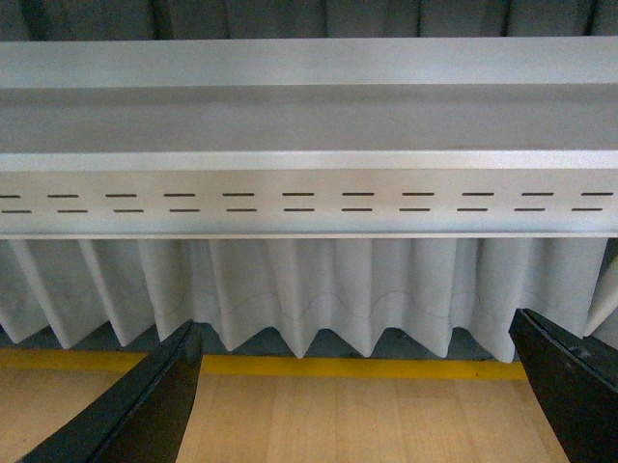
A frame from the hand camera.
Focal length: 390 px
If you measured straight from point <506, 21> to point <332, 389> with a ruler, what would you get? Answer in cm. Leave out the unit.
71.4
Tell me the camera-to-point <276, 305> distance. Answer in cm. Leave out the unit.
81.0
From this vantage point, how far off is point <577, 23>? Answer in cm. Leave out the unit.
55.7
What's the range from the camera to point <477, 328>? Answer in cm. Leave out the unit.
78.0
